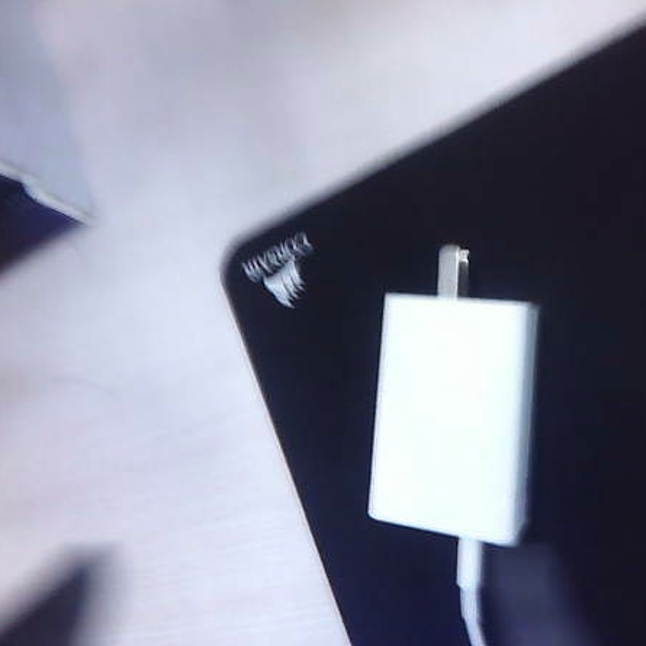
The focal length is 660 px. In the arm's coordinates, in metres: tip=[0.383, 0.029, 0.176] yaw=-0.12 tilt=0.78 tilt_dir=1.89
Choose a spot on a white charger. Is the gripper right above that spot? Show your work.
White charger: pixel (455, 398)
Going straight down, the gripper lands at: (489, 471)
Error right in the image ≈ -0.010 m
Error up in the image ≈ 0.021 m
Image right, in the arm's axes = (cos(yaw), sin(yaw)) = (cos(-0.12), sin(-0.12)) = (0.993, -0.120)
Image up, in the arm's axes = (-sin(yaw), cos(yaw)) = (0.120, 0.993)
Move = error right × image right + error up × image up = -0.010 × (0.993, -0.120) + 0.021 × (0.120, 0.993) = (-0.007, 0.022) m
Goal = tip + move = (0.383, 0.029) + (-0.007, 0.022) = (0.376, 0.051) m
Distance to move = √((-0.007)² + 0.022²) = 0.023 m
Lined up (within 0.02 m)? 0.023 ≥ 0.02, so no
